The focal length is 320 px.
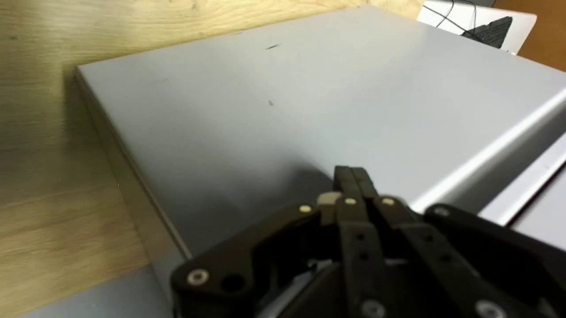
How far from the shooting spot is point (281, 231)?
0.107m

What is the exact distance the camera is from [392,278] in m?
0.083

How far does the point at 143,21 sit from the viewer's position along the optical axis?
32.3cm

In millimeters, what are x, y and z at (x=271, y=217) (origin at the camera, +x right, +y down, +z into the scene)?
(-5, 21, 117)

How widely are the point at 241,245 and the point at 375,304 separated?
0.147ft

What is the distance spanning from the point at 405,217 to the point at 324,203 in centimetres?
3.3

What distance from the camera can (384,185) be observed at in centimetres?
18.1

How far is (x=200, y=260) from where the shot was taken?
0.303ft

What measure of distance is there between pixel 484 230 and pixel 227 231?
0.351 feet

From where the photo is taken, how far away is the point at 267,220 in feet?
0.375

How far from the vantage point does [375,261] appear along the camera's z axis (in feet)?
0.284

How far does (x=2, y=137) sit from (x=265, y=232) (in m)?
0.349

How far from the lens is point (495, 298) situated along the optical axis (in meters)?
0.071

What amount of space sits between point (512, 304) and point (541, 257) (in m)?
0.036

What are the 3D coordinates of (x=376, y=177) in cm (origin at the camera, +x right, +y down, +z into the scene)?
(5.2, 1.0, 18.6)

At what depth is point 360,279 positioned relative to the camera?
0.077 meters

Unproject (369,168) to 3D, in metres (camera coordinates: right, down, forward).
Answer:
(0.050, 0.005, 0.191)
